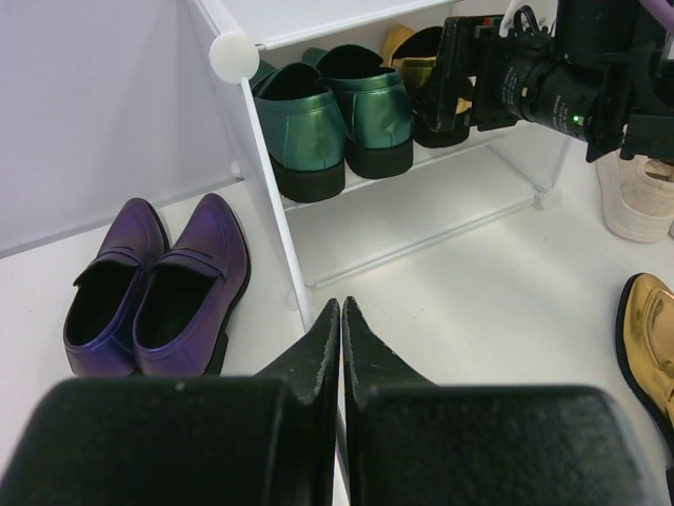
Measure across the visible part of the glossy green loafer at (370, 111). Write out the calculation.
Real size ≈ 15.3 cm
Endpoints: (342, 46), (397, 174)
Size in pixels = √((397 − 342)² + (174 − 46)²) = 139 px
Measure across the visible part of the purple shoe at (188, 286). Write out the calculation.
Real size ≈ 10.6 cm
Endpoints: (151, 275), (237, 302)
Size in pixels = √((237 − 151)² + (302 − 275)²) = 90 px
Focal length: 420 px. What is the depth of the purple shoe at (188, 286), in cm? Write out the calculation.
Distance = focal length × real size ÷ size in pixels = 420 × 10.6 ÷ 90 = 49.5 cm
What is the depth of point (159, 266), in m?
0.483
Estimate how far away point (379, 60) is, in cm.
45.4
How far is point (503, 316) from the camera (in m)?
0.519
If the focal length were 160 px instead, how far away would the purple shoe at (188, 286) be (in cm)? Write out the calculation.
Distance = focal length × real size ÷ size in pixels = 160 × 10.6 ÷ 90 = 18.8 cm
